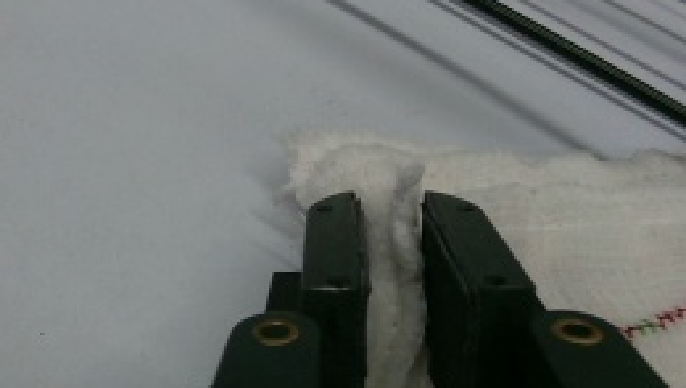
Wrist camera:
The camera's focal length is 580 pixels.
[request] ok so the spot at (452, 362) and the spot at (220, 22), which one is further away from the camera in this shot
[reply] The spot at (220, 22) is further away.
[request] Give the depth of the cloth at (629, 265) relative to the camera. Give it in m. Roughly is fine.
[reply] The cloth at (629, 265) sits about 0.11 m away.
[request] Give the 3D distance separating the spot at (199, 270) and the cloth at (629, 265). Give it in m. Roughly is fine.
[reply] About 0.08 m apart.
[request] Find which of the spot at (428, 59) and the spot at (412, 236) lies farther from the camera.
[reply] The spot at (428, 59), by depth.
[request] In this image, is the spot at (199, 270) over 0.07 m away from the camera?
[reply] Yes
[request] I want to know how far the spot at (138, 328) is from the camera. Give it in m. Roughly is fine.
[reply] About 0.11 m.
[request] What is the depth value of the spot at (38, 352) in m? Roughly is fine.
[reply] About 0.10 m.
